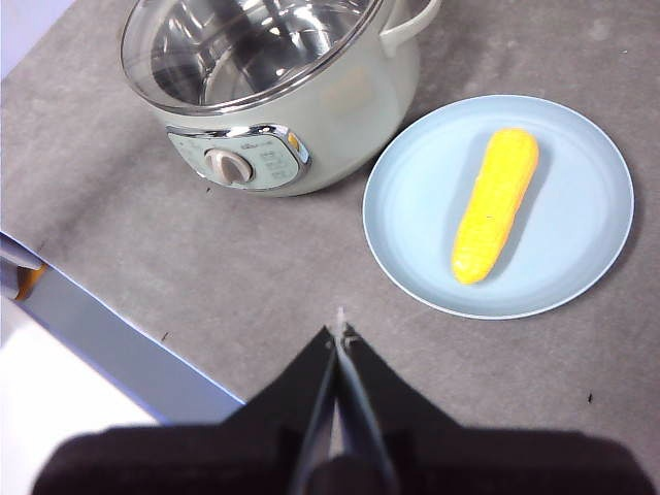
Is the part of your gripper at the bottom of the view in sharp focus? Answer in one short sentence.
No, the gripper at the bottom looks blurry.
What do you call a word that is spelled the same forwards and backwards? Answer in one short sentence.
It is called a palindrome.
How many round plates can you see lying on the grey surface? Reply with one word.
One
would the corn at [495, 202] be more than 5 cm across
no
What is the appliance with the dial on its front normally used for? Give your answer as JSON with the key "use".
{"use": "cooking food"}
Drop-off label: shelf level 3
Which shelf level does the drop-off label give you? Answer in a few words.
Shelf level 3
